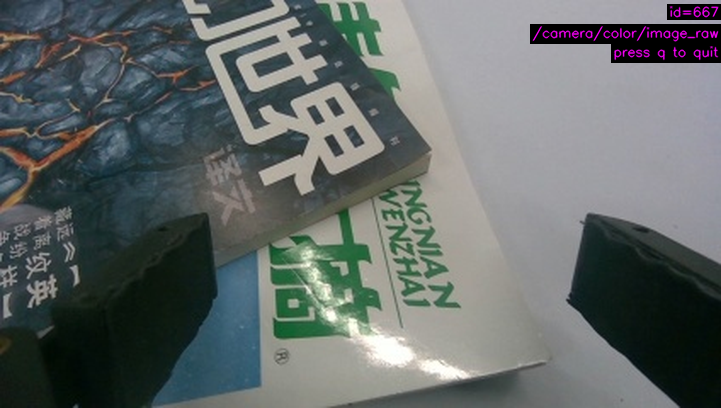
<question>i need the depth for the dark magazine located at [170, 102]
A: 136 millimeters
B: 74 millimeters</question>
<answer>A</answer>
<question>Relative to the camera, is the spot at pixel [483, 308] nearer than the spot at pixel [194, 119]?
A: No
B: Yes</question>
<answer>B</answer>
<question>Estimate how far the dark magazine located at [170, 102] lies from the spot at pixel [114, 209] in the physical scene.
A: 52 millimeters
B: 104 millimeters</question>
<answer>A</answer>
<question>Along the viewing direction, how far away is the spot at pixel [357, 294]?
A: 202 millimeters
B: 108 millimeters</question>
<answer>B</answer>
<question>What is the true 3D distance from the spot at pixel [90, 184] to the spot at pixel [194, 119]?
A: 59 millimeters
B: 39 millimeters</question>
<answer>B</answer>
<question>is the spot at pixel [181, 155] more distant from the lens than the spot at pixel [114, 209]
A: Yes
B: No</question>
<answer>A</answer>
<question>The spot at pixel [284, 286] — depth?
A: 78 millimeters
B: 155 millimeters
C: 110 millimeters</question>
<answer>C</answer>
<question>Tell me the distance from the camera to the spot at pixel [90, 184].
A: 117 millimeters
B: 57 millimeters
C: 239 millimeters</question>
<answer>A</answer>
